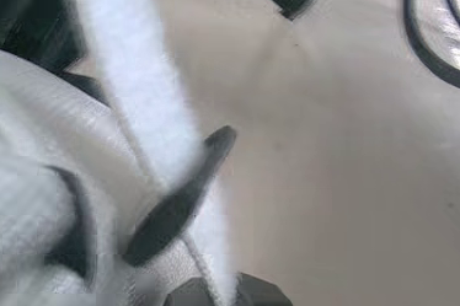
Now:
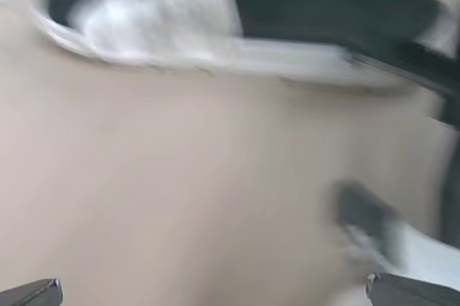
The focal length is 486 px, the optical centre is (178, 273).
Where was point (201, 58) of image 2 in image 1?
out of view
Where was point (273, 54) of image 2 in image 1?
out of view
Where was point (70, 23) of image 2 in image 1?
out of view
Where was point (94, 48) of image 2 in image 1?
out of view
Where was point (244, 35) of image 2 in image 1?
out of view
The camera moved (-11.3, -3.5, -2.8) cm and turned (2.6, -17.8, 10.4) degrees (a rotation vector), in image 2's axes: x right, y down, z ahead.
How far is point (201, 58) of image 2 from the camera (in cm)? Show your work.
Same point in image 1: out of view, so can't triangulate
Estimated depth ≈ 31.3 cm
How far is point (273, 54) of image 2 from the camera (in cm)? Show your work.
Same point in image 1: out of view, so can't triangulate
Estimated depth ≈ 29.6 cm
